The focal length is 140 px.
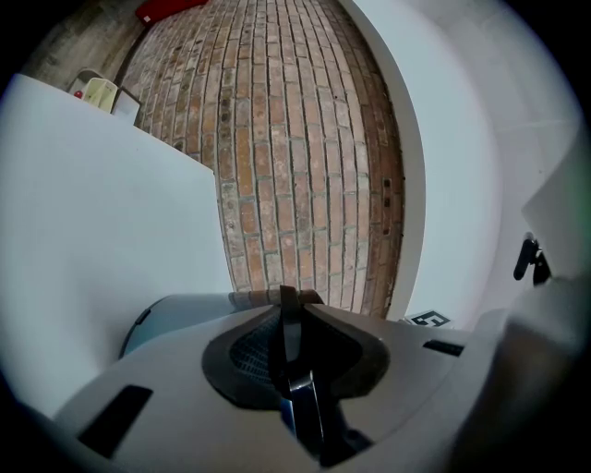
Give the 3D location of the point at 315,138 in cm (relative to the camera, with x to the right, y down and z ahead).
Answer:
(7.6, -32.3, 40.8)

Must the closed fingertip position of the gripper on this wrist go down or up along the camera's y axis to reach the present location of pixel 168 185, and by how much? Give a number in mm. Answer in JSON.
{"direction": "up", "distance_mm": 142}

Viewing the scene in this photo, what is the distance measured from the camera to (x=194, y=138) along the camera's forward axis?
356mm

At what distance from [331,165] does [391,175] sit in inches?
10.43

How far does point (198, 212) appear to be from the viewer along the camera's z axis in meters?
0.297

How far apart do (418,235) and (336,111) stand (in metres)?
0.534

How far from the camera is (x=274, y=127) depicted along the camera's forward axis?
38.6 cm

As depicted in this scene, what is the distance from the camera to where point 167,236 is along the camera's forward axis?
0.190 m

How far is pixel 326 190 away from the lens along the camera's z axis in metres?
0.447

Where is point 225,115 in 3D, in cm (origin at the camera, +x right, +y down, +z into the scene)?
(-22.2, -39.8, 35.6)

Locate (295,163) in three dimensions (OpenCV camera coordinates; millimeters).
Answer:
(8, -227, 417)

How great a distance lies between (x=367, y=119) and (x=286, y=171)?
395 mm

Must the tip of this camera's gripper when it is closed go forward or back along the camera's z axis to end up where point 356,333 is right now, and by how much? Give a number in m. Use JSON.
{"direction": "back", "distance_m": 0.051}

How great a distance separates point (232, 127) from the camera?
0.368 m

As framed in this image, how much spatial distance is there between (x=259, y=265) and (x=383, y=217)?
1.657 feet

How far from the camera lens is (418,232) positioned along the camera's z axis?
397 mm

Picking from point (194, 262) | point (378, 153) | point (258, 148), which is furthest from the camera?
point (378, 153)

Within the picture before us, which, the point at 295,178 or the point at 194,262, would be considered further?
the point at 295,178

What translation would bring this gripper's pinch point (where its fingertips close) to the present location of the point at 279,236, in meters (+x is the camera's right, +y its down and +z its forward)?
(-0.051, -0.047, 0.345)

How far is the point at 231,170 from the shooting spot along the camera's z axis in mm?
395

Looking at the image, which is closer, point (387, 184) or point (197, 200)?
point (197, 200)

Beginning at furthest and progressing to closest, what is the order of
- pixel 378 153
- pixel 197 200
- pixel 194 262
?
pixel 378 153, pixel 197 200, pixel 194 262

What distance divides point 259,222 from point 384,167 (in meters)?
0.512

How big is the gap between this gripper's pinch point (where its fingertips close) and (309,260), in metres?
0.380

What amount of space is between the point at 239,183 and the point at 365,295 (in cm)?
66.7

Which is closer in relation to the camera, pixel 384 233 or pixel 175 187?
pixel 175 187

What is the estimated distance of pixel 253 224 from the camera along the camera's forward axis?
0.435 meters
